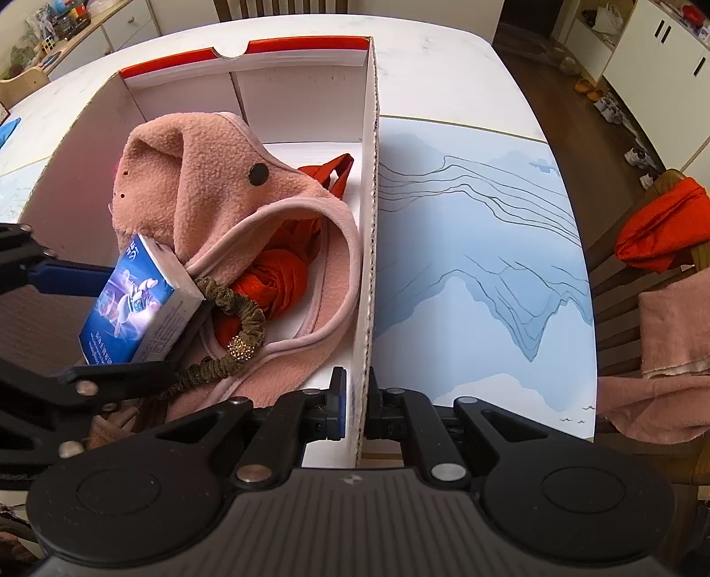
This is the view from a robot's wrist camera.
depth to pixel (381, 360)	0.201 meters
pixel (189, 425) distance to camera	0.071 meters
the table at (444, 67) range from camera	0.308 meters
